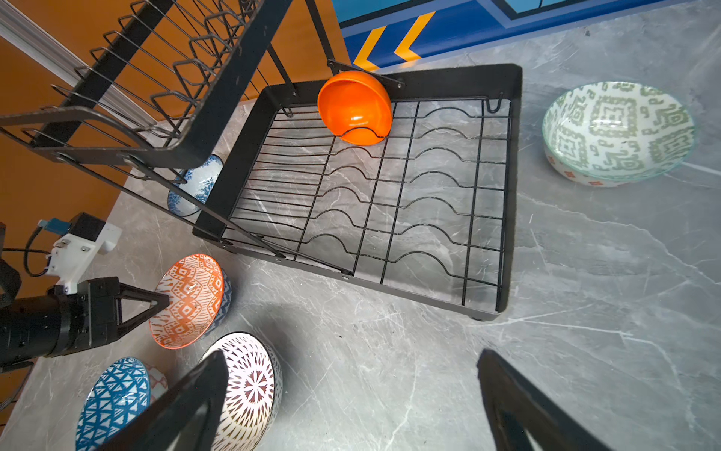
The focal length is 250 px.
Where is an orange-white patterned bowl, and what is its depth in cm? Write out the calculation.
Pixel: (196, 285)
Edges: (150, 326), (224, 275)
Span in the image = sqrt((224 - 150)^2 + (326 - 275)^2) = 90 px
Actual span ≈ 12.5 cm
Depth = focal length * actual span / span in the image = 250 * 12.5 / 90 = 34.7 cm
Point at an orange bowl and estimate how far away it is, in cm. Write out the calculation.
Pixel: (354, 100)
Edges: (354, 71), (354, 144)
Span in the image = 144 - 71 = 73 px
Actual span ≈ 10.8 cm
Depth = focal length * actual span / span in the image = 250 * 10.8 / 73 = 37.0 cm
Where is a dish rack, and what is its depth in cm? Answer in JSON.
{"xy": [394, 217], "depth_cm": 34.6}
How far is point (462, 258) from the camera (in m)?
0.304
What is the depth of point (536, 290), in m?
0.270
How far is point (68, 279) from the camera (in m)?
0.302
